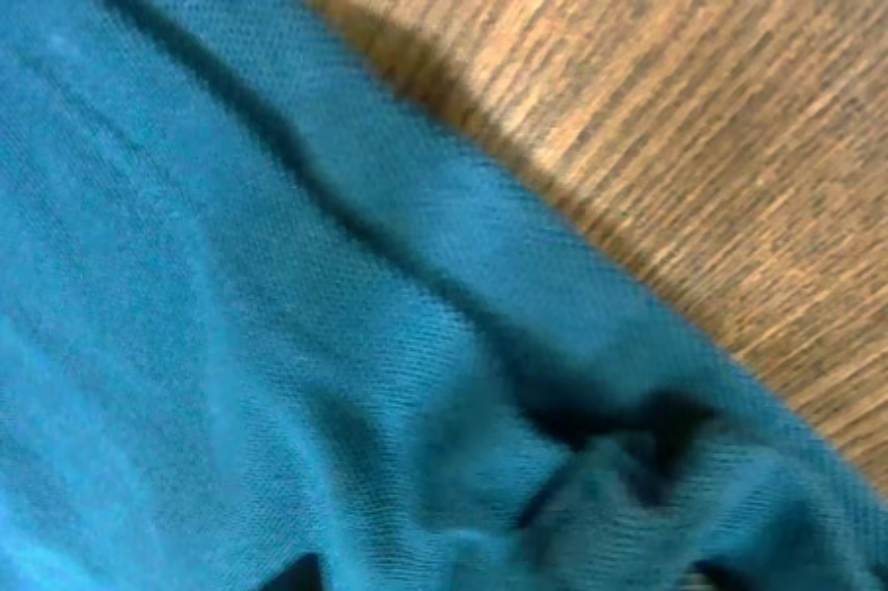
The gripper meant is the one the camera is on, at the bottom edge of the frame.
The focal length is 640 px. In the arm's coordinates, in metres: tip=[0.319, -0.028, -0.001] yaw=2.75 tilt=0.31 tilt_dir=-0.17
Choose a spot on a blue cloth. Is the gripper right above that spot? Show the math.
Blue cloth: pixel (272, 344)
Going straight down, the gripper lands at: (515, 585)
Error right in the picture: about -0.038 m
Error up in the picture: about 0.033 m
Picture right, in the arm's axes = (cos(yaw), sin(yaw)) = (cos(2.75), sin(2.75)) = (-0.924, 0.382)
Picture up, in the arm's axes = (-sin(yaw), cos(yaw)) = (-0.382, -0.924)
Move = error right * picture right + error up * picture up = -0.038 * (-0.924, 0.382) + 0.033 * (-0.382, -0.924) = (0.023, -0.045) m
Target = tip + move = (0.319, -0.028) + (0.023, -0.045) = (0.342, -0.073) m
Distance to move = sqrt(0.023^2 + (-0.045)^2) = 0.051 m
Lined up (within 0.02 m)? 0.051 >= 0.02, so no
